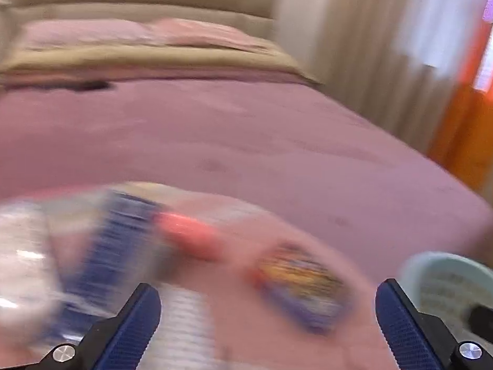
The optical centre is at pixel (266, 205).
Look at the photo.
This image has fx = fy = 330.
With axes x right, y down, z forward, give the vector in centimetres that goes from the camera to the colourful packet. Answer: [2.9, 7.4, 27.3]
